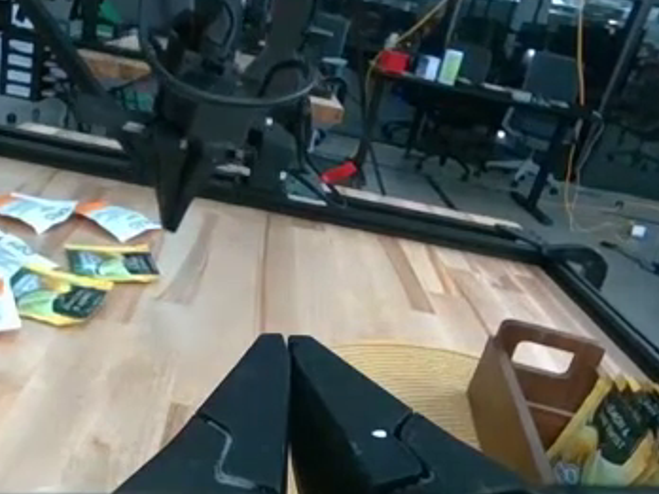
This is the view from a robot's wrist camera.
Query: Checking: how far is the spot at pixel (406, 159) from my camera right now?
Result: About 406.6 cm from the camera.
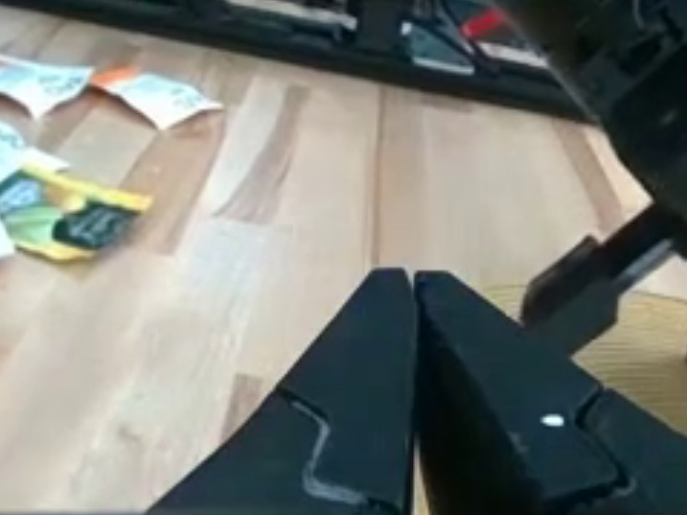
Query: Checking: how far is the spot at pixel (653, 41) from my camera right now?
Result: About 26.5 cm from the camera.
